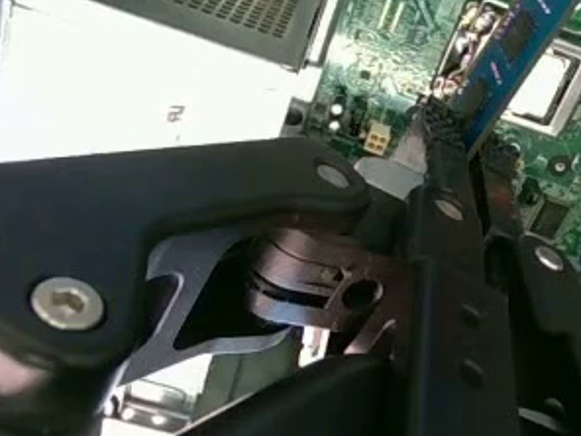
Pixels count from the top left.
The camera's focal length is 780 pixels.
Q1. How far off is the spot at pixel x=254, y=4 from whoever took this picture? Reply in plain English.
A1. Roughly 244 millimetres.

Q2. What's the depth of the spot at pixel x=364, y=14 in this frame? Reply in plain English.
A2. Looks like 344 millimetres.

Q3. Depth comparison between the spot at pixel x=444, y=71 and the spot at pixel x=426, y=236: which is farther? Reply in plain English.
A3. The spot at pixel x=444, y=71 lies farther out.

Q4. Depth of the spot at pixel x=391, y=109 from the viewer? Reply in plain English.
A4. Around 365 millimetres.

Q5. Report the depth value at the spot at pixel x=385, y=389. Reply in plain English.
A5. The camera is 84 millimetres from the spot at pixel x=385, y=389.

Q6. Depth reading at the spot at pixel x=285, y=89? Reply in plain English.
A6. That's 215 millimetres.

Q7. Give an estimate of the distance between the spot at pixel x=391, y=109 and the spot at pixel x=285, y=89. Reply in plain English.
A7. Roughly 159 millimetres in a straight line.

